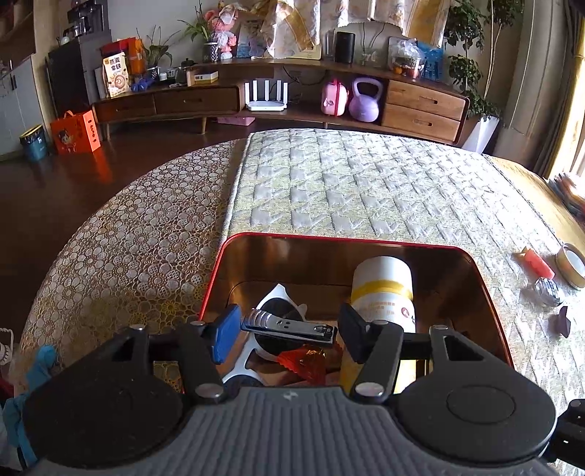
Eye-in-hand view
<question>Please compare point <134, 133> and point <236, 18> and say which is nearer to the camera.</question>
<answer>Pretty sure it's point <236, 18>.</answer>
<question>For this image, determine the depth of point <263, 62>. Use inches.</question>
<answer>It's 52.2 in away.</answer>
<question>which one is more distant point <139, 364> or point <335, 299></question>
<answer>I'd go with point <335, 299>.</answer>
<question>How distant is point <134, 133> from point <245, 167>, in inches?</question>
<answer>They're about 72.7 in apart.</answer>
